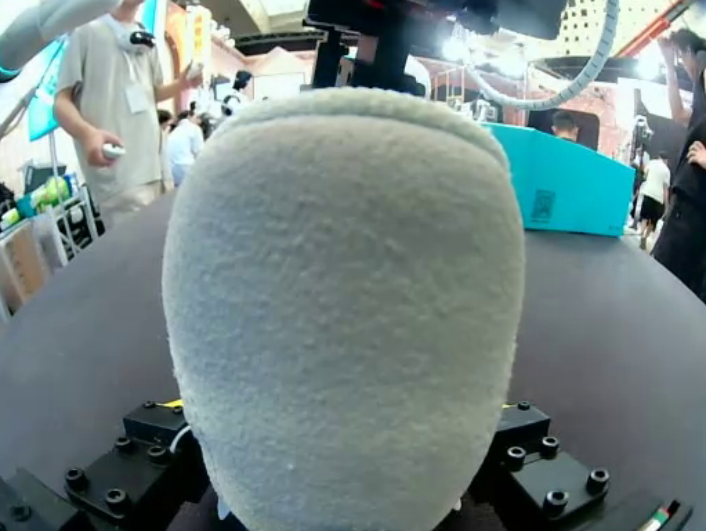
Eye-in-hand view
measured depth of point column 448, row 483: 5 cm.
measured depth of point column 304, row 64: 500 cm.
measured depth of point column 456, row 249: 4 cm.
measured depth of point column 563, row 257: 29 cm.
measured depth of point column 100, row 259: 27 cm.
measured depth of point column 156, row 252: 28 cm.
